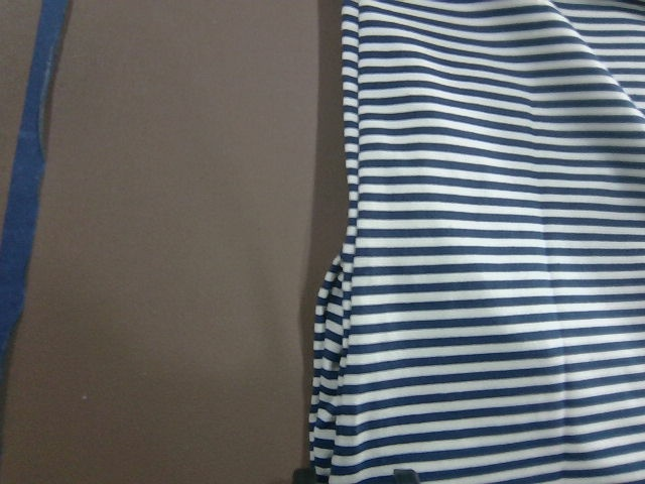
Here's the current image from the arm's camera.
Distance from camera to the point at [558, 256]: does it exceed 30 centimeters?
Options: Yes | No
No
